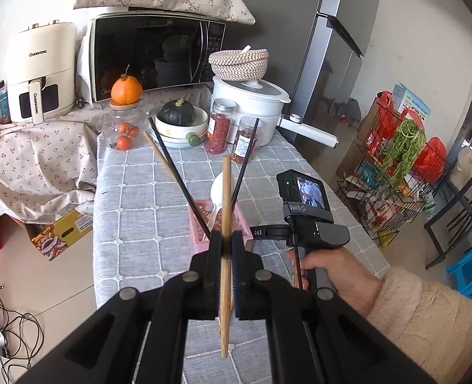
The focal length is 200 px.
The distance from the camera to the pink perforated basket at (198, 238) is 24.7 cm.
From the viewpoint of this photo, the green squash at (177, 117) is 48.9 cm away.
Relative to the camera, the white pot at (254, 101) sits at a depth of 48.7 cm.
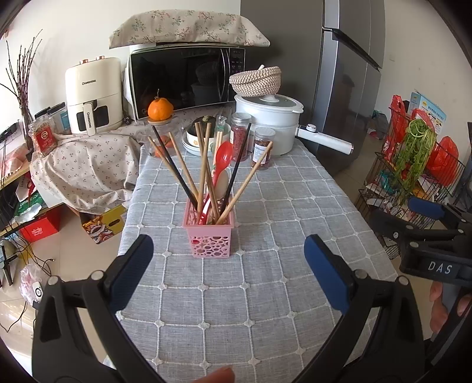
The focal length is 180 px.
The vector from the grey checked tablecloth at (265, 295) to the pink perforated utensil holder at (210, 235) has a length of 14.3 cm.
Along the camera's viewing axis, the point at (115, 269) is 6.7 cm out.
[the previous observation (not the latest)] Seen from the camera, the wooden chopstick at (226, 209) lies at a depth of 13.2 cm.
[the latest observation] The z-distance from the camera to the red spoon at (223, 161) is 28.1 cm.
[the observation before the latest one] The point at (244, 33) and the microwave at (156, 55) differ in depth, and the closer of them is the microwave at (156, 55).
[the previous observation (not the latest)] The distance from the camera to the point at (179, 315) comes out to 5.7 cm.
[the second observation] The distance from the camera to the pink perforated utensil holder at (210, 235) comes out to 27.6 cm.
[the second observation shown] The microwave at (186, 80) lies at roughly 56.6 cm from the camera.
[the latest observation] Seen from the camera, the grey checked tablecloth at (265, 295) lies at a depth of 26.3 cm.
